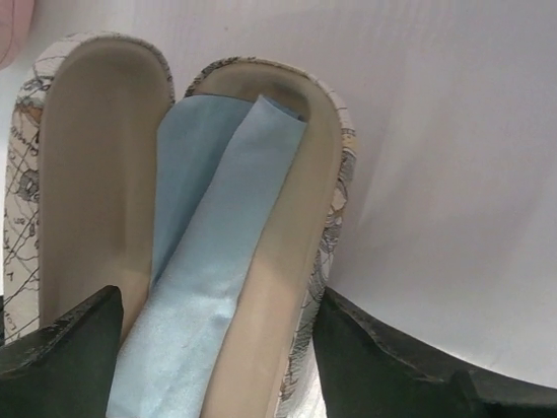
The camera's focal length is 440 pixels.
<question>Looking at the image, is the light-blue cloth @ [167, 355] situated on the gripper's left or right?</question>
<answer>left</answer>
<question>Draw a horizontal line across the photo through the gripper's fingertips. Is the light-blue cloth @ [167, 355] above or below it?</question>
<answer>below</answer>
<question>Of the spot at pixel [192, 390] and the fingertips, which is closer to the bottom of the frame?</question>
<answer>the spot at pixel [192, 390]</answer>
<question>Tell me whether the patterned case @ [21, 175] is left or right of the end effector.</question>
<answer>left</answer>
